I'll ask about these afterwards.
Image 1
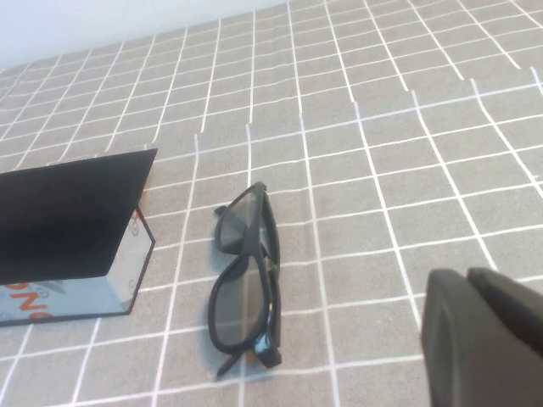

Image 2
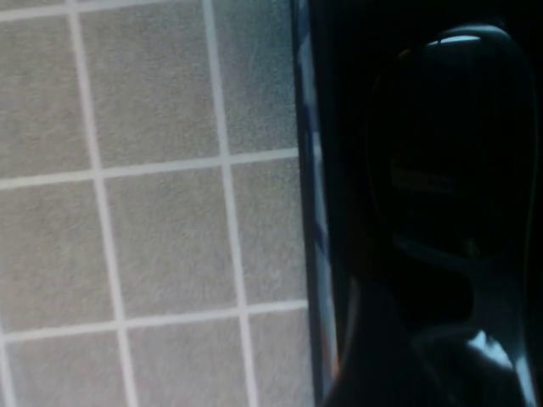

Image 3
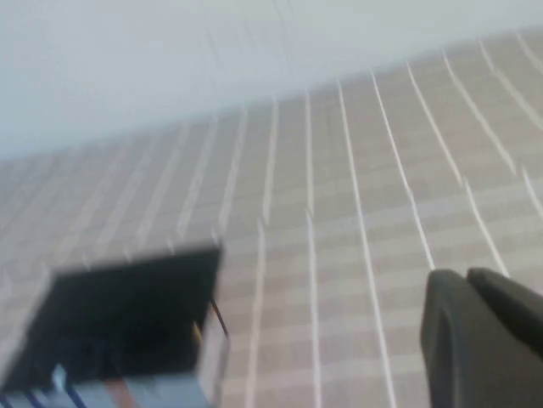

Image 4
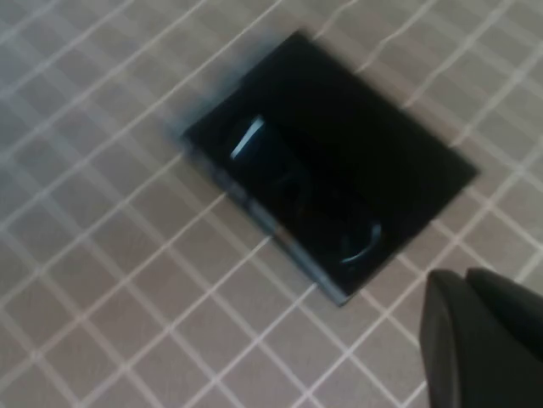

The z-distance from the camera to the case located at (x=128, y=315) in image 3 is 0.410 m.
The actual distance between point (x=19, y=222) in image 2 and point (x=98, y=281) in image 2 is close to 0.030 m.
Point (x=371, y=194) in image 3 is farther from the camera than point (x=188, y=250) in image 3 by 0.084 m.
